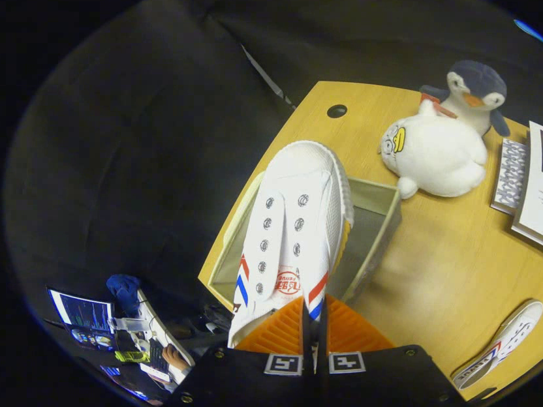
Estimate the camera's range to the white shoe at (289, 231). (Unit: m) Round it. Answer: 0.14
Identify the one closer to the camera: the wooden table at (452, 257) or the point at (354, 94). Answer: wooden table at (452, 257)
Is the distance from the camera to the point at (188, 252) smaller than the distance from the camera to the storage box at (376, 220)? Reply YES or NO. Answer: NO
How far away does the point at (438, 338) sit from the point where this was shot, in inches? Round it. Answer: 8
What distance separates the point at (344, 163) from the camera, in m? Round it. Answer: 0.45
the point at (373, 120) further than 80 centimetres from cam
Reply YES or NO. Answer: NO
